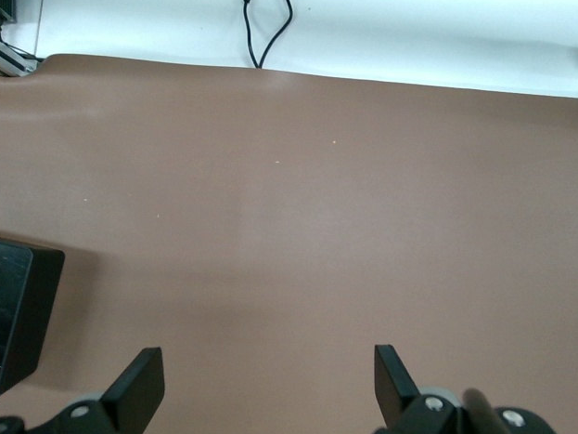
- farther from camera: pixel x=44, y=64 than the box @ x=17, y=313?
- Yes.
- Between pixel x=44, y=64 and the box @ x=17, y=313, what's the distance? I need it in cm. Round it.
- Roughly 45 cm.
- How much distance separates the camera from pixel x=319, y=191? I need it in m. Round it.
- Roughly 0.67 m.
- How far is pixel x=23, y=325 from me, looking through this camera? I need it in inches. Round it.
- Roughly 22 in.
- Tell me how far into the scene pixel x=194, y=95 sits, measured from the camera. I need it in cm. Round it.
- Roughly 67 cm.
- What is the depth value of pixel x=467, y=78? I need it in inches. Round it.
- Roughly 27 in.
